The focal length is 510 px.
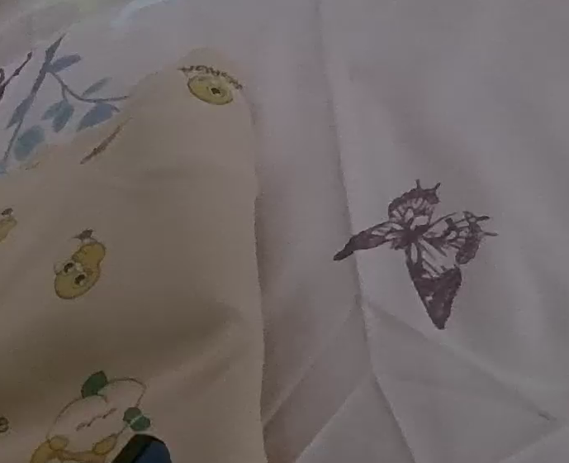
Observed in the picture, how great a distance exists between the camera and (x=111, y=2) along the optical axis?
14.61 inches

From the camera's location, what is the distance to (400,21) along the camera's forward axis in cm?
26.9

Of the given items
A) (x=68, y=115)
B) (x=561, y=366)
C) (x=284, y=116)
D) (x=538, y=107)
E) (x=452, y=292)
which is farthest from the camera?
(x=68, y=115)

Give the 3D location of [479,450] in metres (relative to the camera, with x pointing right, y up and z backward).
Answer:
(0.060, -0.068, -0.141)

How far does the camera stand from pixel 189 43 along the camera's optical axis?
310 mm

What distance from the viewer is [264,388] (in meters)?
0.172

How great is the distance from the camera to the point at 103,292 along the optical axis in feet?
0.557

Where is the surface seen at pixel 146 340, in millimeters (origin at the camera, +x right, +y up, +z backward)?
(-46, -34, -160)

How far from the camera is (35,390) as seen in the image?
0.166 metres

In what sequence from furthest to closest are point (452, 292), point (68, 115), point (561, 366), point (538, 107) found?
point (68, 115) → point (538, 107) → point (452, 292) → point (561, 366)

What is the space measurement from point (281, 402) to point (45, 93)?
11.20 inches

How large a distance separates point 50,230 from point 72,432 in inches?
3.28

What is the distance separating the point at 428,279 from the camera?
7.06 inches

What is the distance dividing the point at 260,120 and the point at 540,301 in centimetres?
15.5

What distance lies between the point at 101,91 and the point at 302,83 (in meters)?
0.140

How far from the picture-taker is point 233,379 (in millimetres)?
147

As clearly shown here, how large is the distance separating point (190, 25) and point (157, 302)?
227 millimetres

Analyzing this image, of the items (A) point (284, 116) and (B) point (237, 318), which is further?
(A) point (284, 116)

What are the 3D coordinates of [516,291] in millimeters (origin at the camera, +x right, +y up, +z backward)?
(82, -20, -168)

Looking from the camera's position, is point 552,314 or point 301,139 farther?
point 301,139

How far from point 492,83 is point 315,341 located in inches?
5.93

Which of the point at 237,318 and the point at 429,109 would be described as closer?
the point at 237,318

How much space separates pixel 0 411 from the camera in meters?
0.166
